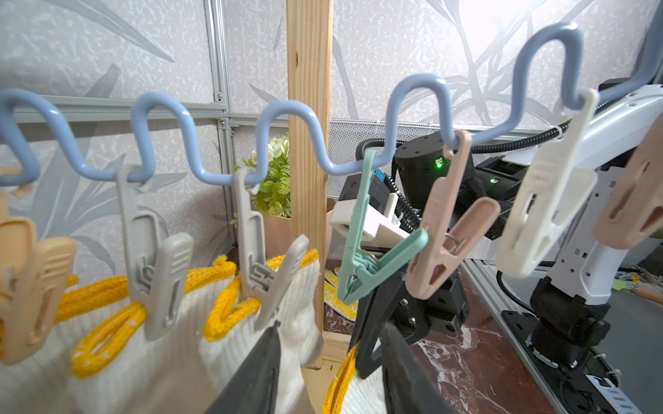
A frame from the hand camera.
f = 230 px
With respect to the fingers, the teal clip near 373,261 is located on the right.
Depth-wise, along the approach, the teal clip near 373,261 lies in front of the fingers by 4 cm.
